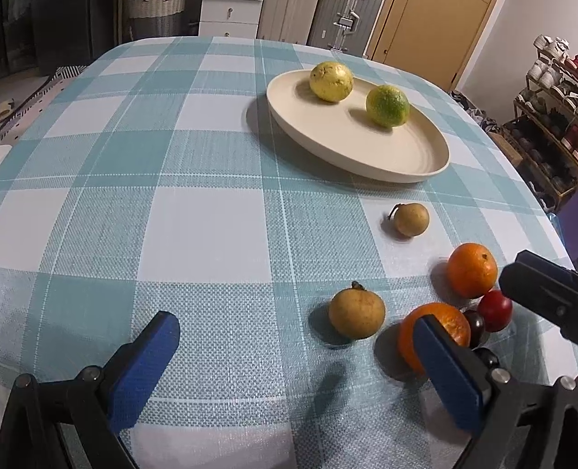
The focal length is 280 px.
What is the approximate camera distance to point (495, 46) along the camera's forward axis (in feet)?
4.77

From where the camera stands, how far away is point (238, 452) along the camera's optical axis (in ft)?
0.32

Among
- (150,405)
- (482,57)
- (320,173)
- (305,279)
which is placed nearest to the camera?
(150,405)

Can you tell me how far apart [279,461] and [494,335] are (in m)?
0.17

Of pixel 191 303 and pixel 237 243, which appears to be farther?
pixel 237 243

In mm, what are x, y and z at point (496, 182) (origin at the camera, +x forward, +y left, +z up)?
(299, -280, 71)

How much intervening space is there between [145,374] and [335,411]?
0.09 metres

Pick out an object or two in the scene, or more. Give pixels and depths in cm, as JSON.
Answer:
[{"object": "green-yellow citrus fruit", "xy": [386, 105], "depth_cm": 26.1}, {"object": "red tomato", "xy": [495, 310], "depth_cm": 14.5}, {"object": "cream oval plate", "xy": [413, 162], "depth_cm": 25.7}, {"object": "small brown round fruit", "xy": [411, 219], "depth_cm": 18.2}, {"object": "larger brown fruit", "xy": [356, 313], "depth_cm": 12.8}, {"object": "yellow citrus fruit", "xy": [331, 81], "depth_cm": 26.2}]

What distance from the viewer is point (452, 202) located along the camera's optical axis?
0.787 feet

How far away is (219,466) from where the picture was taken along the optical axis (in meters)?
0.09

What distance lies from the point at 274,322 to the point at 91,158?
0.642 ft

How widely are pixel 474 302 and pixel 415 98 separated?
379 millimetres

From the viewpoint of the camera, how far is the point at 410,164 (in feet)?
0.83

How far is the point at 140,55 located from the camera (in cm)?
32.9

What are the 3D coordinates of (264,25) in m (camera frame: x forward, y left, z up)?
(1.257, 0.147, 1.181)

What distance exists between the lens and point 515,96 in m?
1.41

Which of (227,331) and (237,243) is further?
(237,243)

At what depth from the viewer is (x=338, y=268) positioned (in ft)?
0.56
